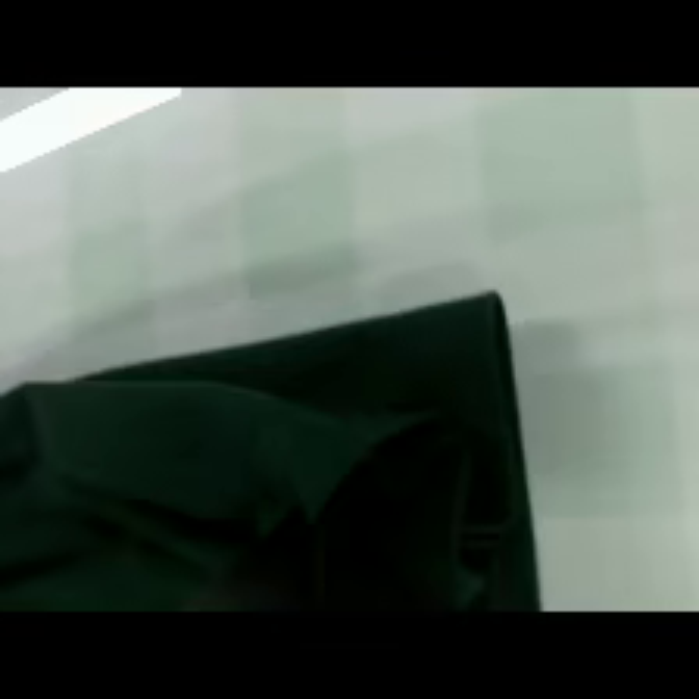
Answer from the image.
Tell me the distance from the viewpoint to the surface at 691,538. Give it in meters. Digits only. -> 0.174
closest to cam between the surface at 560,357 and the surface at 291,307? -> surface at 560,357
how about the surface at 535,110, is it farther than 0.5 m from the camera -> Nope
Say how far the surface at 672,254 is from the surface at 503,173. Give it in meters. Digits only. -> 0.049
